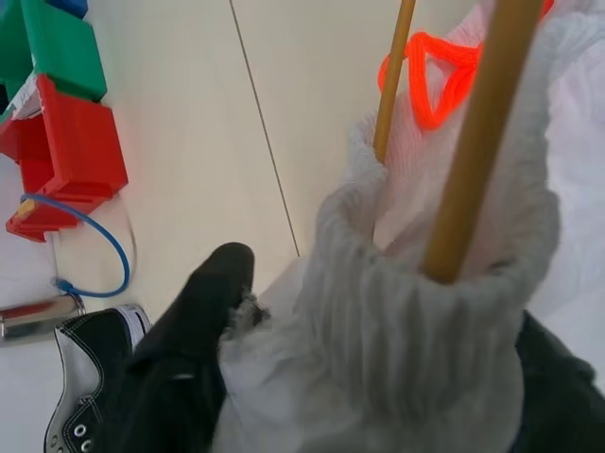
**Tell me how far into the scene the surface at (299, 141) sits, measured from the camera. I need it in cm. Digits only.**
28

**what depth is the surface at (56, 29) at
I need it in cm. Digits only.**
43

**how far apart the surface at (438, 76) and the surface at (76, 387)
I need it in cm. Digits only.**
43

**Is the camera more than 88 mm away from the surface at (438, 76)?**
yes

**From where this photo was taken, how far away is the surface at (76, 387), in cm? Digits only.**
38

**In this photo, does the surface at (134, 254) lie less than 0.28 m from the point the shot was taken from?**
no

